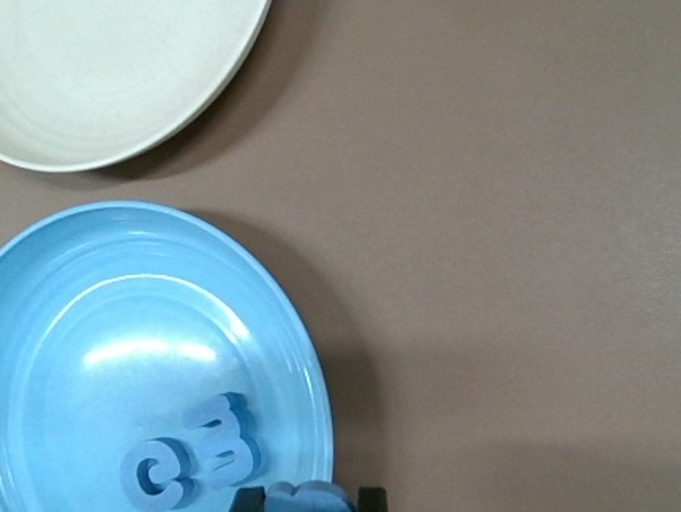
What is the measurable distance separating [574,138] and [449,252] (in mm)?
64

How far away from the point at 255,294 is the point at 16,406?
0.459ft

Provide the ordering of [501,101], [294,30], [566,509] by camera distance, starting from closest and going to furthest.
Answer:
1. [566,509]
2. [501,101]
3. [294,30]

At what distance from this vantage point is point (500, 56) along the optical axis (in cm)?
24.6

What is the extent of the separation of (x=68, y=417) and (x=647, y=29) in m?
0.298

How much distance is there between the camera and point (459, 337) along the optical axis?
0.241 metres

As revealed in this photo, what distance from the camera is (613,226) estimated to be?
0.227 metres

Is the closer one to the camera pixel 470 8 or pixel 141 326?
pixel 470 8

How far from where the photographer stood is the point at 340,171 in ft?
0.860

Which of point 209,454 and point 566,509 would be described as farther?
point 209,454

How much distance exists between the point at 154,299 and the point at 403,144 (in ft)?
0.431

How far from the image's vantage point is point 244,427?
25.6 cm

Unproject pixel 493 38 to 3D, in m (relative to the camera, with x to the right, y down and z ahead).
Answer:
(0.061, -0.086, 0.248)

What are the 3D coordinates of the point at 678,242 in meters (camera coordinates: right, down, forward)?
(0.123, -0.005, 0.220)

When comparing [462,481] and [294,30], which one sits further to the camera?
[294,30]

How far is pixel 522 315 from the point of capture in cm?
23.4

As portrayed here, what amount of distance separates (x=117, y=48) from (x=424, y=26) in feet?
0.485

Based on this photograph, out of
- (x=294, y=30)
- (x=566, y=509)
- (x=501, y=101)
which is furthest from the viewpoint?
(x=294, y=30)

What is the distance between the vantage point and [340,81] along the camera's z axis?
0.872ft

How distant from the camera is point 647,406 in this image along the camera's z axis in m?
0.218

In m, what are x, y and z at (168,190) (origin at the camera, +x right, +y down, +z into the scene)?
(-0.080, -0.030, 0.287)

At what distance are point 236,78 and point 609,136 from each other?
160 millimetres

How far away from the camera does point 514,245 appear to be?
0.780ft
